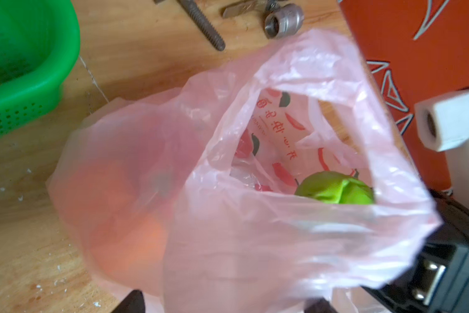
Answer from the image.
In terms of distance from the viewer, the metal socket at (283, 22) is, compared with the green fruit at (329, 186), farther.
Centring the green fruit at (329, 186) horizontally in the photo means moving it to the left.
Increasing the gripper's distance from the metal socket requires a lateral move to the left.
